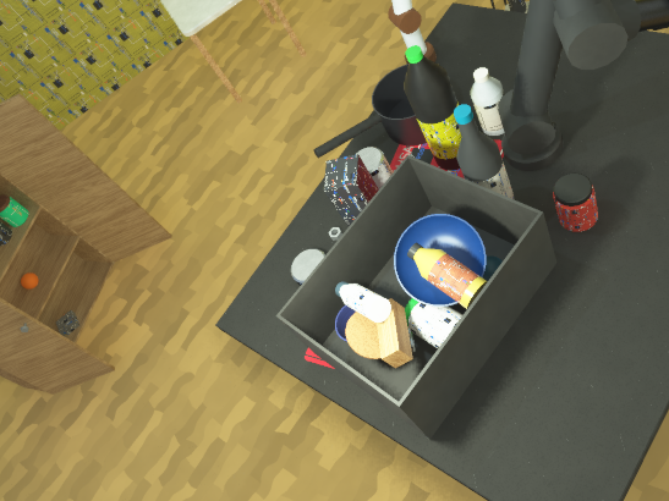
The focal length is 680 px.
depth to the bowl @ column 437, row 237 (m)	1.27
the box @ column 349, row 186 depth (m)	1.30
the bottle @ column 433, row 106 z distance from camera (m)	1.31
the spot at pixel column 498, row 92 compared to the spot at pixel column 541, row 374, nearer	spot at pixel column 541, row 374
the spot at pixel column 572, row 227 depth from viewpoint (m)	1.27
camera distance difference the spot at pixel column 391, row 282 vs the spot at pixel column 461, row 302 (m)	0.22
depth to the spot at pixel column 416, row 367 (m)	1.26
depth of the spot at pixel column 561, row 143 (m)	1.37
